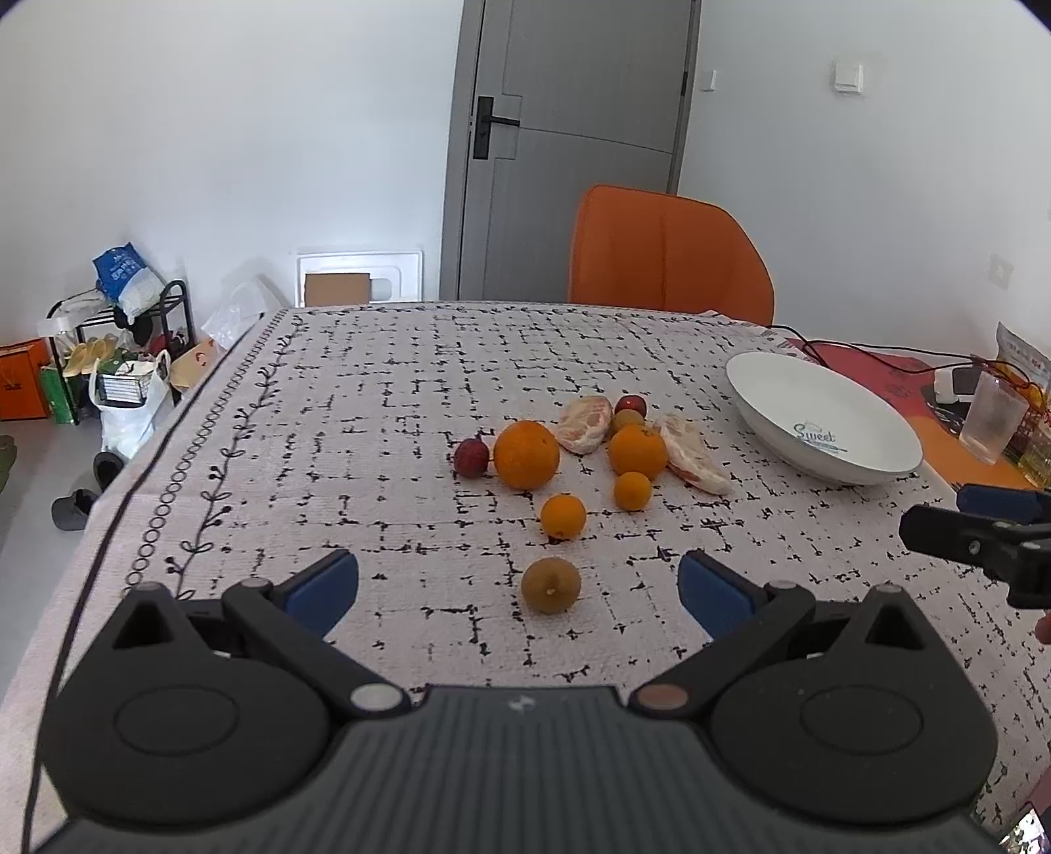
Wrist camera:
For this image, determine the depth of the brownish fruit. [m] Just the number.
0.213
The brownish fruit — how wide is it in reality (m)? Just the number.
0.028
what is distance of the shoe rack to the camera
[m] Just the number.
1.344
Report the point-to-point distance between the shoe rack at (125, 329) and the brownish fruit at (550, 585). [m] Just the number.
1.927
